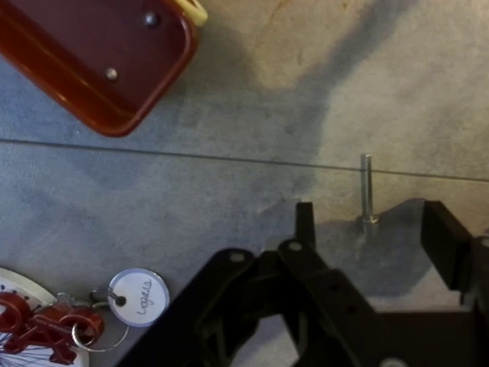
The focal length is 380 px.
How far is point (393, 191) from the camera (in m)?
0.17
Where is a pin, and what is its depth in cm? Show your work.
Pixel: (367, 188)
Edge pixels: (363, 153), (371, 225)
Span in the image = √((371 - 363)² + (225 - 153)²) = 72 px
Physical span ≈ 3.5 cm
Depth = focal length × physical span / span in the image = 380 × 3.5 / 72 = 18.5 cm
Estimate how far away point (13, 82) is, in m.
0.16
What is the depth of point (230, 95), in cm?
16.1
